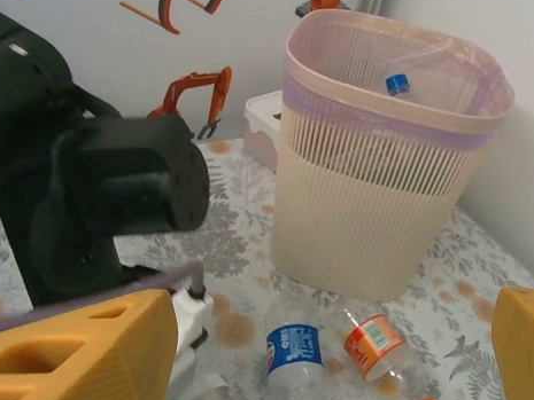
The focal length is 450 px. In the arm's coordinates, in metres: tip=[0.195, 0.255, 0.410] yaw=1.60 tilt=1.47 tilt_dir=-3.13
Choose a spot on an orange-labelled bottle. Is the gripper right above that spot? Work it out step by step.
Orange-labelled bottle: at (374, 345)
Where the gripper would land: below the picture
Error right in the picture ≈ 0.119 m
Error up in the picture ≈ 0.232 m
Picture right, in the arm's axes = (cos(yaw), sin(yaw)) = (cos(1.60), sin(1.60)) = (-0.029, 1.000)
Picture up, in the arm's axes = (-sin(yaw), cos(yaw)) = (-1.000, -0.029)
Move = error right × picture right + error up × picture up = 0.119 × (-0.029, 1.000) + 0.232 × (-1.000, -0.029) = (-0.235, 0.112) m
Target = tip + move = (0.195, 0.255) + (-0.235, 0.112) = (-0.040, 0.367) m
Length of the move = √((-0.235)² + 0.112²) = 0.260 m
Lined up (within 0.02 m)? 0.260 ≥ 0.02, so no
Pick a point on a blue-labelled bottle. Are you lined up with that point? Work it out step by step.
Blue-labelled bottle: at (296, 348)
Where the gripper would land: below the picture
Error right in the picture ≈ 0.036 m
Error up in the picture ≈ 0.215 m
Picture right, in the arm's axes = (cos(yaw), sin(yaw)) = (cos(1.60), sin(1.60)) = (-0.029, 1.000)
Picture up, in the arm's axes = (-sin(yaw), cos(yaw)) = (-1.000, -0.029)
Move = error right × picture right + error up × picture up = 0.036 × (-0.029, 1.000) + 0.215 × (-1.000, -0.029) = (-0.216, 0.030) m
Target = tip + move = (0.195, 0.255) + (-0.216, 0.030) = (-0.021, 0.285) m
Length of the move = √((-0.216)² + 0.030²) = 0.218 m
Lined up (within 0.02 m)? 0.218 ≥ 0.02, so no
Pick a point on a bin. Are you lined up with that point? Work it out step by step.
Bin: at (377, 182)
Where the gripper would land: below the picture
Error right in the picture ≈ 0.092 m
Error up in the picture ≈ 0.330 m
Picture right, in the arm's axes = (cos(yaw), sin(yaw)) = (cos(1.60), sin(1.60)) = (-0.029, 1.000)
Picture up, in the arm's axes = (-sin(yaw), cos(yaw)) = (-1.000, -0.029)
Move = error right × picture right + error up × picture up = 0.092 × (-0.029, 1.000) + 0.330 × (-1.000, -0.029) = (-0.333, 0.082) m
Target = tip + move = (0.195, 0.255) + (-0.333, 0.082) = (-0.138, 0.337) m
Length of the move = √((-0.333)² + 0.082²) = 0.343 m
Lined up (within 0.02 m)? 0.343 ≥ 0.02, so no
